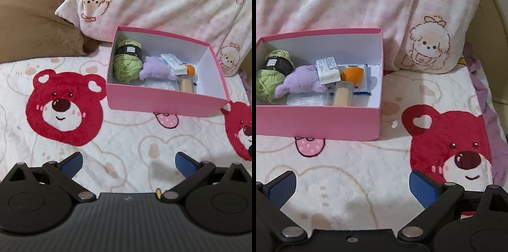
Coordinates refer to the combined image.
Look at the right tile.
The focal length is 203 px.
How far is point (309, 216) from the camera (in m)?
0.300
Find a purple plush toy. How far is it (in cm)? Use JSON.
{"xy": [300, 82], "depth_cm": 37.4}
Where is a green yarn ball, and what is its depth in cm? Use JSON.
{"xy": [267, 83], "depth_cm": 38.3}
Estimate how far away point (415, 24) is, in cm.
36.7
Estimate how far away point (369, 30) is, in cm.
37.1
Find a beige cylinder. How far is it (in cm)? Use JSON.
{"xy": [342, 97], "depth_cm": 37.7}
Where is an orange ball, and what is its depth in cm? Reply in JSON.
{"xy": [351, 73], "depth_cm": 39.0}
